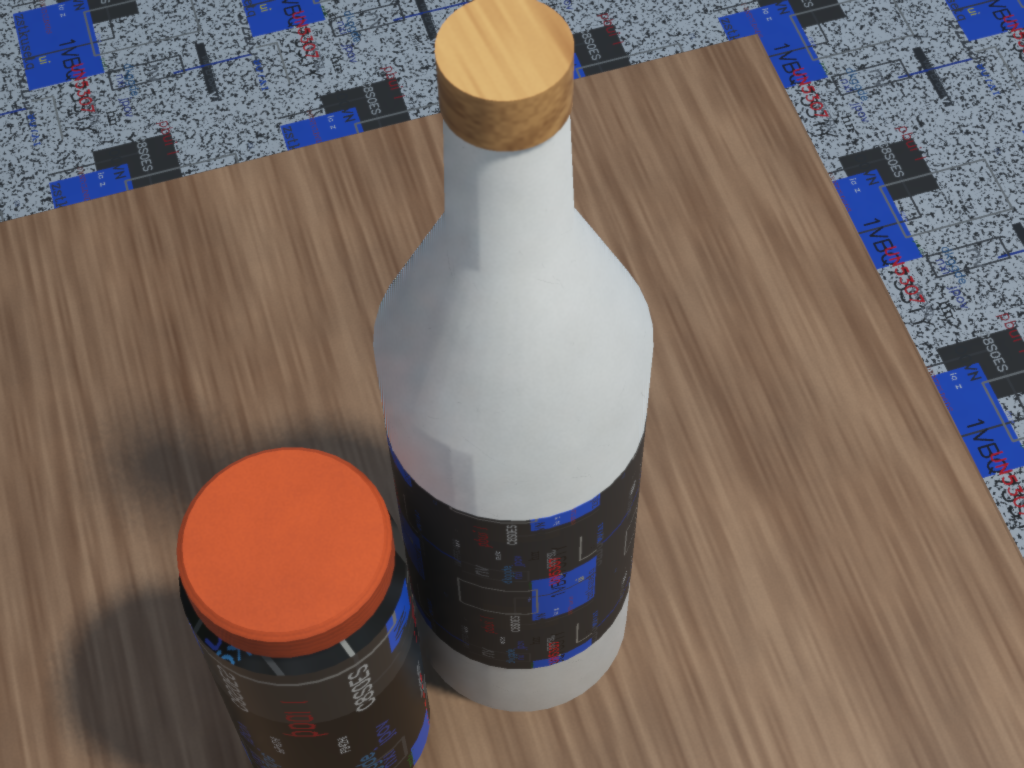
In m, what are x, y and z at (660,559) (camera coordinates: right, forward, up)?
(0.055, 0.643, -0.065)

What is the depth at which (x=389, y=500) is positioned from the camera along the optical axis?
65.8 cm

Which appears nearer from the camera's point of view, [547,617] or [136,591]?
[547,617]

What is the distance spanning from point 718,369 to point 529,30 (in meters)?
0.325

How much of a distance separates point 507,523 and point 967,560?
0.753ft

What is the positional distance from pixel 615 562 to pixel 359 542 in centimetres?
9.6

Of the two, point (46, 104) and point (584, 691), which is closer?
point (584, 691)

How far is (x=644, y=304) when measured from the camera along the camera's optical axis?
18.68 inches

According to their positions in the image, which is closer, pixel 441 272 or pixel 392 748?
pixel 441 272

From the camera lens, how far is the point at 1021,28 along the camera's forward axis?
1766mm

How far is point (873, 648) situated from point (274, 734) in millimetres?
222

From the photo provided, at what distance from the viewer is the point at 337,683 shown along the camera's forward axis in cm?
49.8

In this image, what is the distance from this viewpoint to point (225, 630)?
0.474m

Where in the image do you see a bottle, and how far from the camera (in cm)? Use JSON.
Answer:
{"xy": [514, 382], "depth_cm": 44.0}

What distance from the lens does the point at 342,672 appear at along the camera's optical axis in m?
0.494

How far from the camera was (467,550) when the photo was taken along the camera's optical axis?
0.508m

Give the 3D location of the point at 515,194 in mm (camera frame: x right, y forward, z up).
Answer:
(1, 396, 43)

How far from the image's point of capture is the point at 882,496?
0.655 metres
